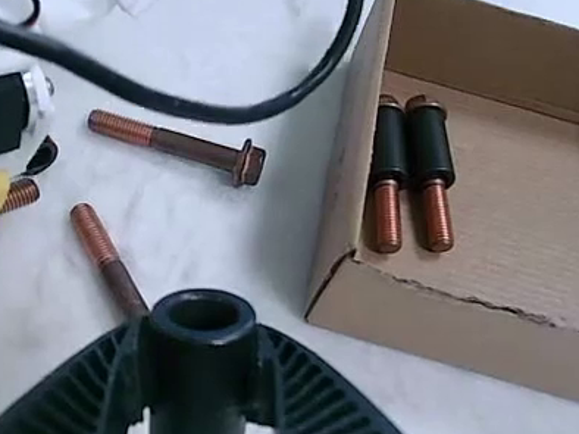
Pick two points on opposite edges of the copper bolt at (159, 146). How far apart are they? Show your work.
True span ≈ 6.9 cm
Edges: (102, 135), (262, 167)
Span in the image = √((262 - 102)² + (167 - 135)²) = 163 px
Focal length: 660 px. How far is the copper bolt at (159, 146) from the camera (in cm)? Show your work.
Depth = focal length × true span / span in the image = 660 × 6.9 / 163 = 27.9 cm
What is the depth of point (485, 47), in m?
0.304
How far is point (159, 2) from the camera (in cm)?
33.1
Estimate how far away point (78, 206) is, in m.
0.249
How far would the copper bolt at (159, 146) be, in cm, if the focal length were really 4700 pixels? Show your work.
Depth = focal length × true span / span in the image = 4700 × 6.9 / 163 = 199.0 cm
